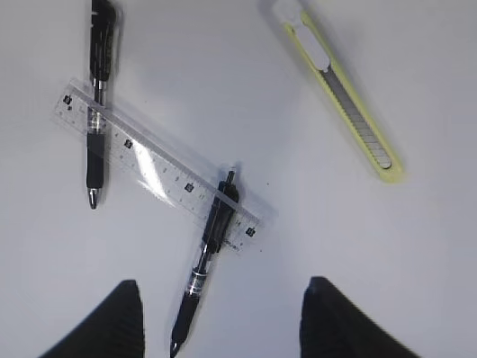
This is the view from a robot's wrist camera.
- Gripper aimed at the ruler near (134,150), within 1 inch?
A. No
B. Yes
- A
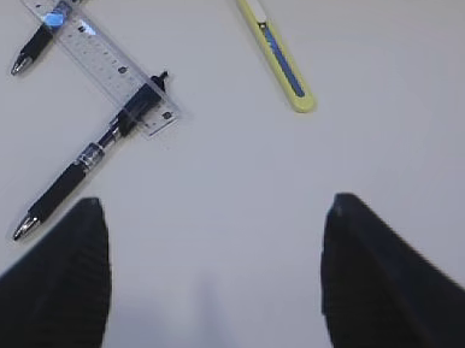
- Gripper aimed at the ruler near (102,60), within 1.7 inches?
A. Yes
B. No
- B
